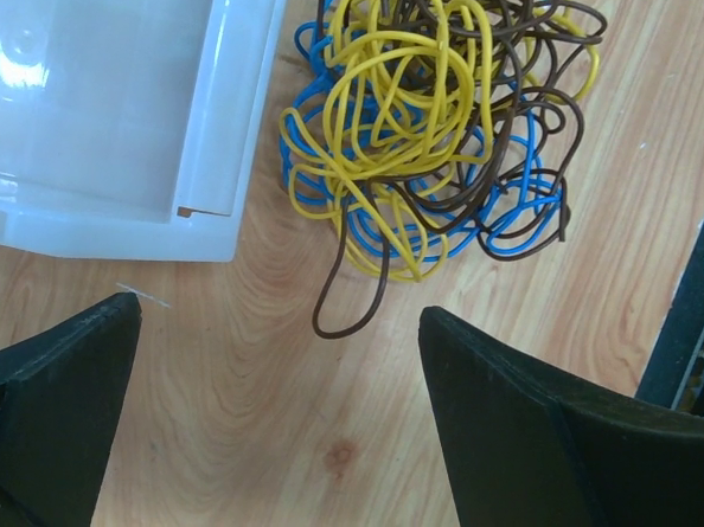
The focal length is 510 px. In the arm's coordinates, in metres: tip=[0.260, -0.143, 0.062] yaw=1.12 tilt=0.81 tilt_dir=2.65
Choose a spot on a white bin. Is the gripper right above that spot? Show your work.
White bin: at (18, 97)
Where the gripper would land: (274, 286)
Gap right in the picture ≈ -0.096 m
Gap up in the picture ≈ 0.069 m
Picture right, in the arm's axes = (cos(yaw), sin(yaw)) = (cos(1.12), sin(1.12)) = (0.436, 0.900)
Picture up, in the arm's axes = (-sin(yaw), cos(yaw)) = (-0.900, 0.436)
Move = gap right × picture right + gap up × picture up = -0.096 × (0.436, 0.900) + 0.069 × (-0.900, 0.436) = (-0.104, -0.056) m
Target = tip + move = (0.260, -0.143) + (-0.104, -0.056) = (0.156, -0.199) m
Distance to move = √((-0.104)² + (-0.056)²) = 0.118 m
Lined up (within 0.02 m)? 0.118 ≥ 0.02, so no
